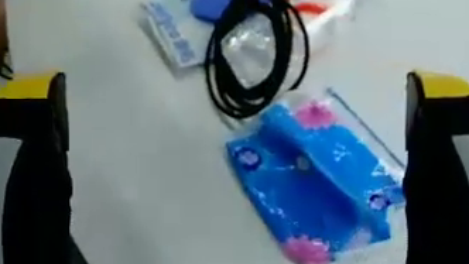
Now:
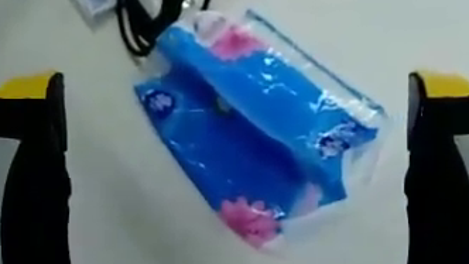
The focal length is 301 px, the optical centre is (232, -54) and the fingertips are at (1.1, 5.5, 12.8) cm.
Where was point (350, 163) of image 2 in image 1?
[392, 214]
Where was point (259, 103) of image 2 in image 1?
[334, 167]
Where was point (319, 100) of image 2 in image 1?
[375, 167]
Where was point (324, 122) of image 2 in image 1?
[375, 183]
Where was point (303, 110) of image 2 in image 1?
[362, 174]
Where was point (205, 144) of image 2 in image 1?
[283, 194]
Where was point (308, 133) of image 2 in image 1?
[363, 191]
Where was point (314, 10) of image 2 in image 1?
[380, 94]
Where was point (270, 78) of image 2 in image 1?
[343, 148]
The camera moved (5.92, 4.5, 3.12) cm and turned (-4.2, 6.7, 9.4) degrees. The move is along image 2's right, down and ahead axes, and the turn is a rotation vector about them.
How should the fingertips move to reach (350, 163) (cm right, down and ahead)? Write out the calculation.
Match in image 1: (392, 214)
Lens distortion: too large to triangulate
Depth by eye ~ 12.0 cm
Right of the camera ~ 6.3 cm
Down from the camera ~ 11.6 cm
Offset = (right, down, depth) - fingertips = (6.3, 11.6, 12.0) - (1.1, 5.5, 12.8) = (5.2, 6.1, -0.8) cm
Between the fingers? no
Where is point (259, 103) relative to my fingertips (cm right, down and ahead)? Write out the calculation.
Match in image 1: (334, 167)
Lens distortion: too large to triangulate
Depth by eye ~ 14.0 cm
Right of the camera ~ 1.4 cm
Down from the camera ~ 8.2 cm
Offset = (right, down, depth) - fingertips = (1.4, 8.2, 14.0) - (1.1, 5.5, 12.8) = (0.3, 2.7, 1.2) cm
Between the fingers? no
